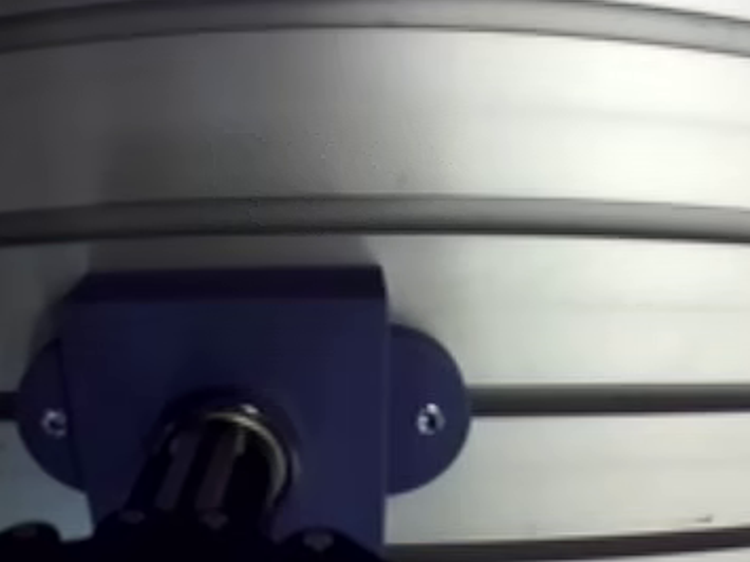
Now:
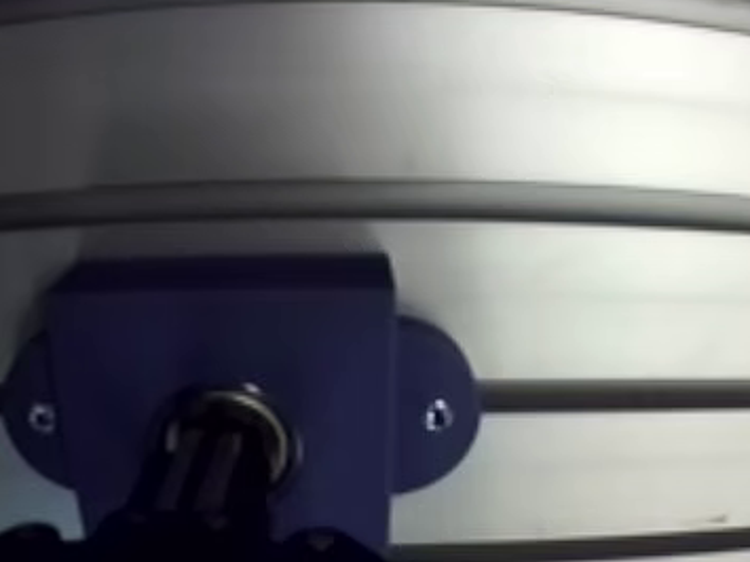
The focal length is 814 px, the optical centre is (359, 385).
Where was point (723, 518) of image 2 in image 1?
[709, 518]
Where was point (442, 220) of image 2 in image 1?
[434, 234]
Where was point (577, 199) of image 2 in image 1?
[563, 213]
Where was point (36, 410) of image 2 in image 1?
[49, 416]
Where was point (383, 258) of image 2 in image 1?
[376, 270]
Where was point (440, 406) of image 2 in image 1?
[432, 411]
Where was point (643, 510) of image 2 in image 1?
[630, 510]
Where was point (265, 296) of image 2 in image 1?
[266, 307]
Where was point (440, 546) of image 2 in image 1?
[435, 545]
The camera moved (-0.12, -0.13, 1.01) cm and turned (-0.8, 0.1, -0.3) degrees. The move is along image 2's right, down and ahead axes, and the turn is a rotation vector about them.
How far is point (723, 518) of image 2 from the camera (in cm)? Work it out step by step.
In image 1: (709, 518)
Lens distortion: too large to triangulate
Depth by eye ≈ 22.4 cm
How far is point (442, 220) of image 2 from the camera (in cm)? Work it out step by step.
In image 1: (434, 234)
Lens distortion: small
Corrected for the turn = (434, 234) rotated by (0.8, -0.1, 0.3) degrees = (434, 223)
Parallax in x = 434 − 442 = -8 px, too small to triangulate
Depth by eye ≈ 18.3 cm
